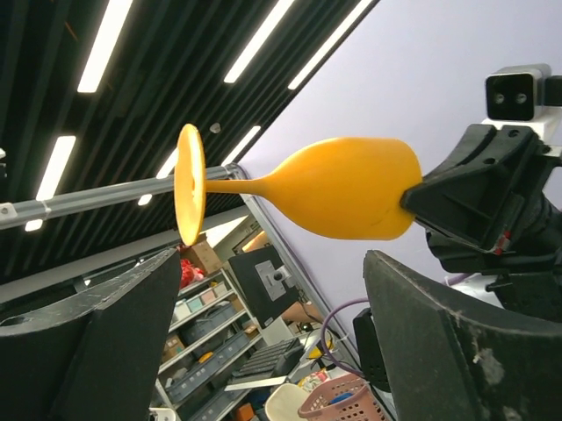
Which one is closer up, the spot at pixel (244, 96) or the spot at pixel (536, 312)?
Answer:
the spot at pixel (536, 312)
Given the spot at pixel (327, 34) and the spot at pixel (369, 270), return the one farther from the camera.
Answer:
the spot at pixel (327, 34)
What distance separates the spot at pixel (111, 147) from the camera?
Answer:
approximately 8.5 ft
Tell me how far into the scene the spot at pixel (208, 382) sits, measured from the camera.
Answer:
approximately 12.1 ft
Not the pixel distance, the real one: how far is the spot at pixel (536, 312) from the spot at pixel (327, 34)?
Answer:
approximately 10.1 ft
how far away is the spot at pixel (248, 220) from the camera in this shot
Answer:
approximately 14.3 ft
